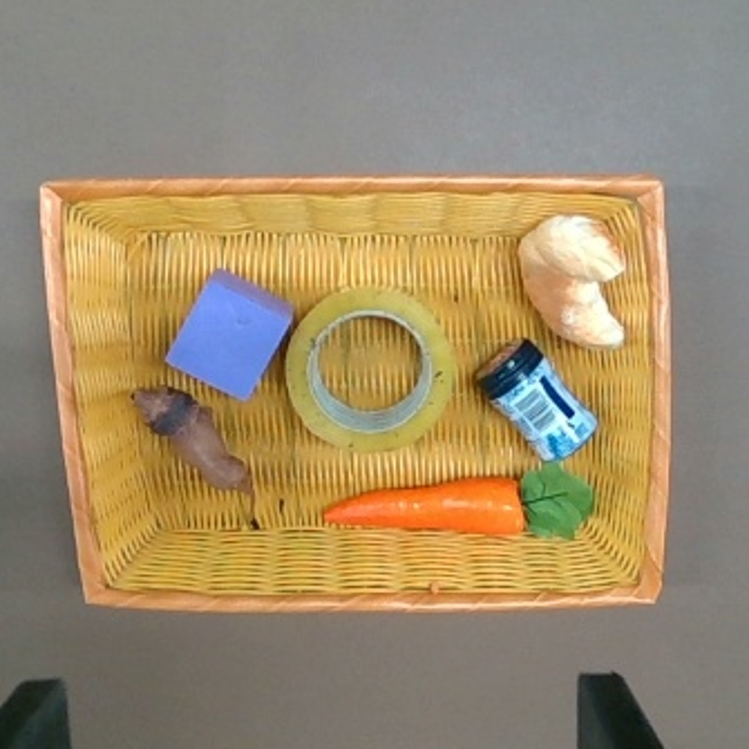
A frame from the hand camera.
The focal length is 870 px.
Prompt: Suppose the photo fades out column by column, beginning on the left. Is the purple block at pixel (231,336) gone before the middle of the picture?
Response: Yes.

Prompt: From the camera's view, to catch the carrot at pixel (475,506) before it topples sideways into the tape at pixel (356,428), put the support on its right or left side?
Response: Left.

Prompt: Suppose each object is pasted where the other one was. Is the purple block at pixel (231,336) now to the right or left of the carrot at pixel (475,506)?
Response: Right.

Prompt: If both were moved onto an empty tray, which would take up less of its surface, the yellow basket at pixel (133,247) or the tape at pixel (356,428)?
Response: The tape.

